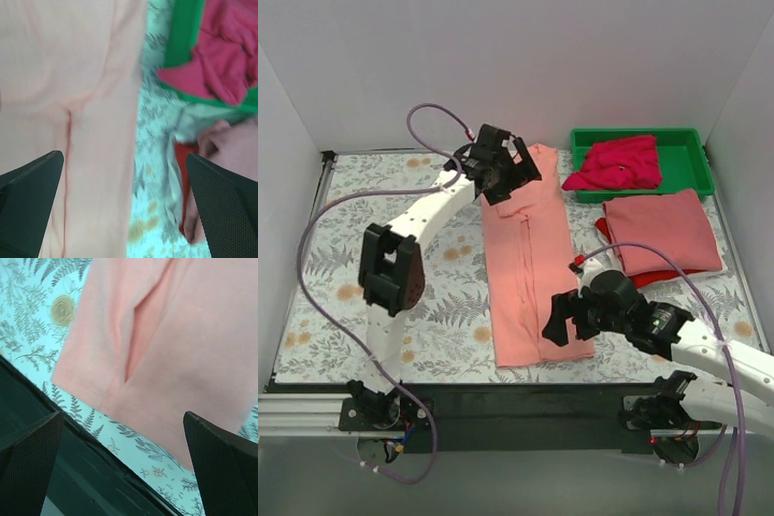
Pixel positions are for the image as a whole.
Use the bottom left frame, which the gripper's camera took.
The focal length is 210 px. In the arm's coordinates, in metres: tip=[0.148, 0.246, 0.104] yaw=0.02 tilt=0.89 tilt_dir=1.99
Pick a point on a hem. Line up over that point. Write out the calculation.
Hem: pixel (185, 461)
Spot straight below the gripper: (160, 401)
Gap right in the picture ≈ 0.028 m
Gap up in the picture ≈ -0.064 m
Picture right, in the arm's axes = (cos(yaw), sin(yaw)) = (cos(0.02), sin(0.02)) = (1.000, 0.020)
Picture up, in the arm's axes = (-sin(yaw), cos(yaw)) = (-0.020, 1.000)
Move = gap right × picture right + gap up × picture up = 0.028 × (1.000, 0.020) + (-0.064) × (-0.020, 1.000) = (0.029, -0.063) m
New position = tip + move = (0.148, 0.246) + (0.029, -0.063) = (0.177, 0.183) m
Distance to move = √(0.029² + (-0.063)²) = 0.069 m
Lined up before the move (within 0.02 m)? 0.069 ≥ 0.02, so no
